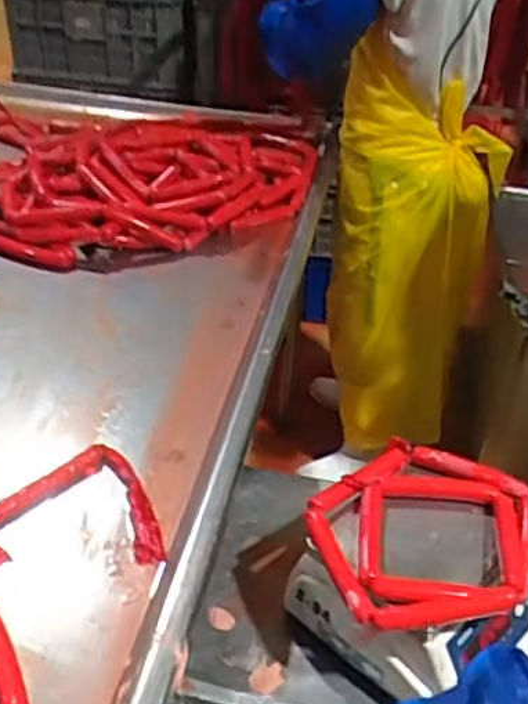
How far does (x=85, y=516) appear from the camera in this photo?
855 millimetres

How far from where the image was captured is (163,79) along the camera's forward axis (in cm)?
226.8

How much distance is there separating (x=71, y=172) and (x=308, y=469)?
1.037 metres

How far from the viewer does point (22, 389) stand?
3.474 ft

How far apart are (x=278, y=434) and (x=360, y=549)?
4.009ft

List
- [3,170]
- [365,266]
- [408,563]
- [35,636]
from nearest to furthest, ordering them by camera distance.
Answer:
[35,636] < [408,563] < [3,170] < [365,266]

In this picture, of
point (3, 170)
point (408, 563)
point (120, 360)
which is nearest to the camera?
point (408, 563)

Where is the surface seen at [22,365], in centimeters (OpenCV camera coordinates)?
(-32.9, 2.0, 109.1)

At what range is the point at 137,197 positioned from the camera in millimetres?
1432

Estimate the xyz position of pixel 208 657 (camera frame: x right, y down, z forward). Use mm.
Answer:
(-65, 354, 900)

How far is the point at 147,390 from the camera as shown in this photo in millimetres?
1071

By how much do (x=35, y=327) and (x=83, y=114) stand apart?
107.4cm

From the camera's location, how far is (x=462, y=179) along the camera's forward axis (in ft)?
5.367

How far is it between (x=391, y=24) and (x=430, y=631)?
1071mm

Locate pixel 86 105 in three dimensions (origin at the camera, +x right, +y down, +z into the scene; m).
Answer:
(-0.451, -0.624, 2.054)

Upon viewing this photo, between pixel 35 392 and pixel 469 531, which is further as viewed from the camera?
pixel 35 392

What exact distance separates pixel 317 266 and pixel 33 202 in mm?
717

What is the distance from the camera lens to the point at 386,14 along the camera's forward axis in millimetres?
1408

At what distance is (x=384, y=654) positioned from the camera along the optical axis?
83.1 centimetres

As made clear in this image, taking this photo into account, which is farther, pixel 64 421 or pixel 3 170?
pixel 3 170

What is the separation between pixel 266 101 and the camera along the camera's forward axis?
82.26 inches

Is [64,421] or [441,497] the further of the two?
[64,421]

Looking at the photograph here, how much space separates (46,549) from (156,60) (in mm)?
1826
